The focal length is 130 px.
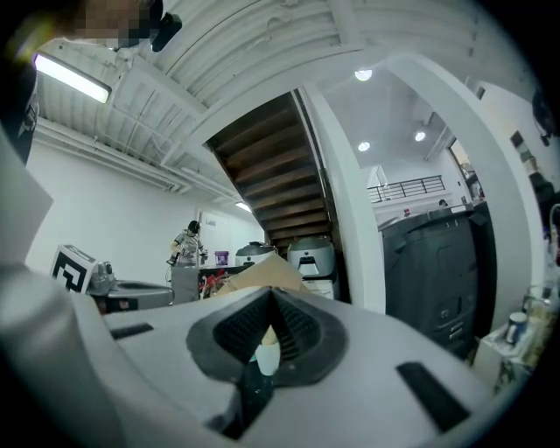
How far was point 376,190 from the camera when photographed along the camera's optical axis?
5.404 metres

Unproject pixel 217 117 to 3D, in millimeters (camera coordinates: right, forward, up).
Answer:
(-608, 1123, 1127)

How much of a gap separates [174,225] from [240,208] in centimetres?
185.9

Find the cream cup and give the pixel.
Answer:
(268, 355)

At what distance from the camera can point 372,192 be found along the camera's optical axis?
535.4 centimetres

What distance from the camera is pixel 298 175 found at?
5.623ft

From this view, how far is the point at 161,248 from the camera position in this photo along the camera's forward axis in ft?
6.318

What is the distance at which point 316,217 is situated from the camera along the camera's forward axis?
2172 mm

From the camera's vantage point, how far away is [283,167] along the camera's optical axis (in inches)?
67.29

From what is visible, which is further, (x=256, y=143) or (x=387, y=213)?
(x=387, y=213)

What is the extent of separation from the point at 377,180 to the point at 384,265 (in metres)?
6.974

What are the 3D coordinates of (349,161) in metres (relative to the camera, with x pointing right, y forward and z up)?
(0.387, 0.593, 0.320)

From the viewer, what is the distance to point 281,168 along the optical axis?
171.6 cm

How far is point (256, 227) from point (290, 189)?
8.128ft

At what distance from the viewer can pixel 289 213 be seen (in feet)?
7.155

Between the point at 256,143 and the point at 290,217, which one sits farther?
the point at 290,217

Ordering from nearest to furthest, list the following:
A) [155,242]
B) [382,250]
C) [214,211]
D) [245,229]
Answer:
1. [382,250]
2. [155,242]
3. [214,211]
4. [245,229]

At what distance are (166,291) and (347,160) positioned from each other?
831mm
